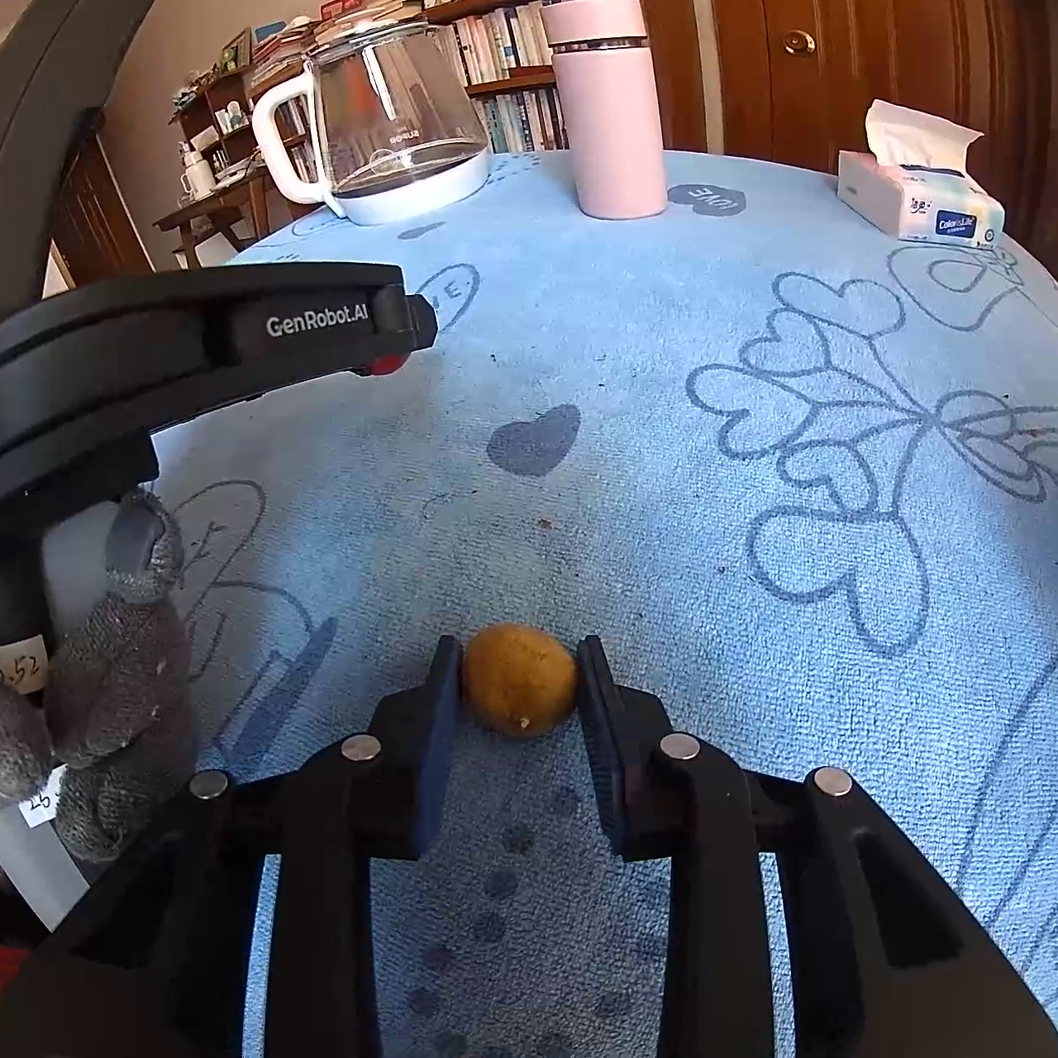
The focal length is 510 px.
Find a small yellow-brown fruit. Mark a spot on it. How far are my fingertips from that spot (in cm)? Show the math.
Where the fingertips would meet: pixel (519, 665), depth ≈ 12.9 cm
Small yellow-brown fruit: pixel (519, 680), depth ≈ 10.4 cm
Forward = object depth - fingertip depth = 10.4 - 12.9 = -2.5 cm
Right of the fingertips ≈ 0.0 cm
Down from the fingertips ≈ -0.4 cm
Straight-line distance = √(forward² + right² + down²) = √((-2.5)² + 0.0² + (-0.4)²) = 2.5 cm
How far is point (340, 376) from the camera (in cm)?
22.7
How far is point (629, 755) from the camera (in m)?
0.075
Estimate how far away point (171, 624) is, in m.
0.088
